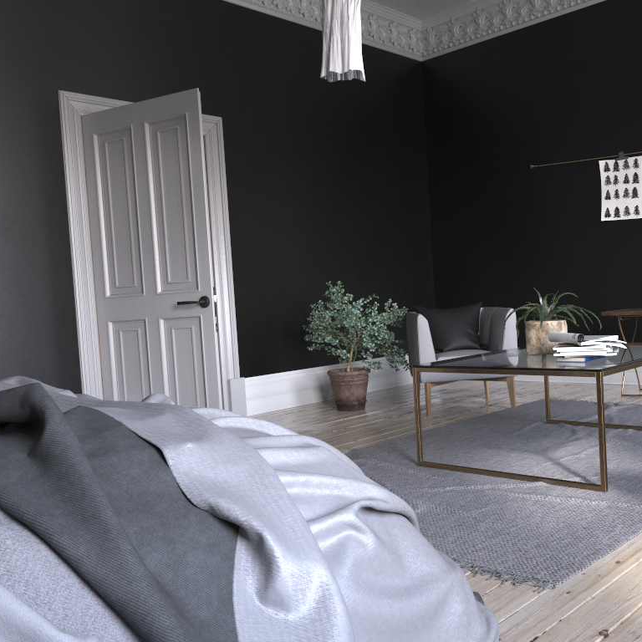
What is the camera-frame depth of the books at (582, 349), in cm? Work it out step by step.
Edge pixels: (553, 349), (612, 347)
Real span across the line of sight ≈ 30.4 cm
Span in the image = √((612 - 553)² + (349 - 347)²) = 59 px
Focal length ≈ 740 px
Distance = focal length · real span / span in the image = 740 · 30.4 / 59 = 381.3 cm
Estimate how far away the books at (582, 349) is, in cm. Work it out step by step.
Edge pixels: (554, 349), (618, 348)
Real span across the line of sight ≈ 33.3 cm
Span in the image = √((618 - 554)² + (349 - 348)²) = 64 px
Distance = focal length · real span / span in the image = 740 · 33.3 / 64 = 385.0 cm
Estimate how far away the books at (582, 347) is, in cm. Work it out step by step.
Edge pixels: (553, 348), (606, 345)
Real span across the line of sight ≈ 27.6 cm
Span in the image = √((606 - 553)² + (348 - 345)²) = 53 px
Distance = focal length · real span / span in the image = 740 · 27.6 / 53 = 385.4 cm
